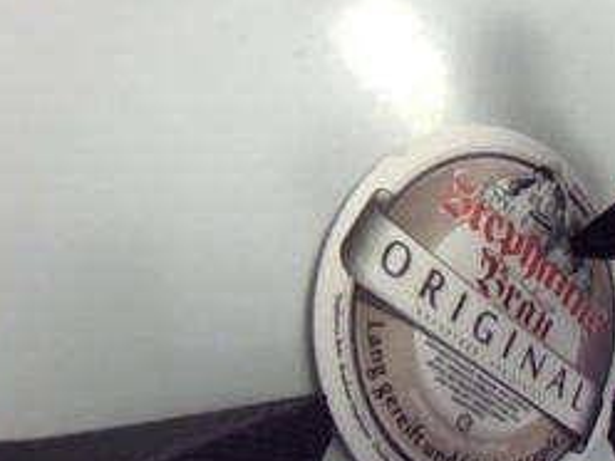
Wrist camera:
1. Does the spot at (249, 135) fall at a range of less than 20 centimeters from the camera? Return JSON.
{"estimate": true}
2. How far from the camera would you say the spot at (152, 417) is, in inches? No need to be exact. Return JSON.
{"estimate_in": 4}
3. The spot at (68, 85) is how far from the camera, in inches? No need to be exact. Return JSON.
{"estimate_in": 4}
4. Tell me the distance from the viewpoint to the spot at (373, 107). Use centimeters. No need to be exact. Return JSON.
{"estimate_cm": 13}
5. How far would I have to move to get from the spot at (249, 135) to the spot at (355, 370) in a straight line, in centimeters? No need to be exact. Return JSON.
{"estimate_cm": 5}
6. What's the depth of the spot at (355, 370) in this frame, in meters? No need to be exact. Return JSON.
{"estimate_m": 0.12}
